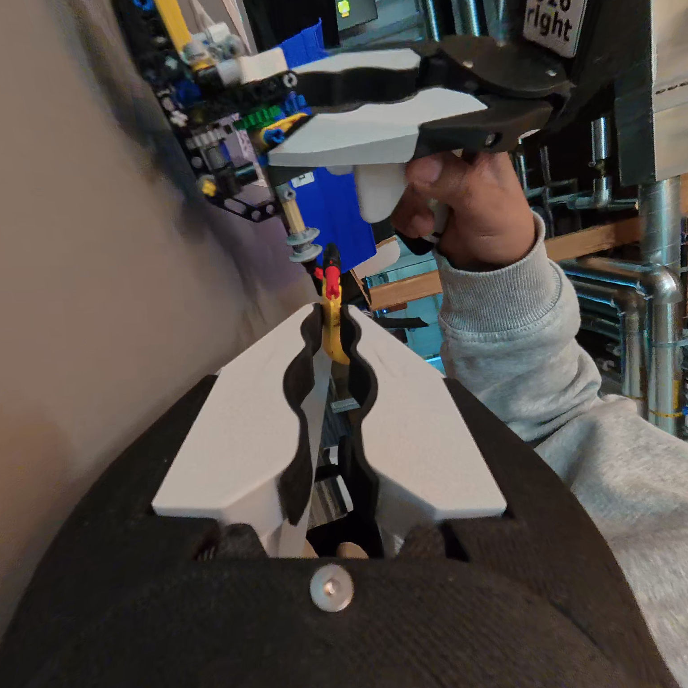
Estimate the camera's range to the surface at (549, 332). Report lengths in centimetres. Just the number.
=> 29.2
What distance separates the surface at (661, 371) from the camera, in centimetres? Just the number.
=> 237.1
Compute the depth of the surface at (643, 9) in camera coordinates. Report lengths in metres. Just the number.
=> 1.988
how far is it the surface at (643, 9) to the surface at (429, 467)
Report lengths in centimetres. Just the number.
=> 311.0
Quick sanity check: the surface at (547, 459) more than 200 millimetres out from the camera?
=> yep
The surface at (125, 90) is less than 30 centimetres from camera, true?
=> yep
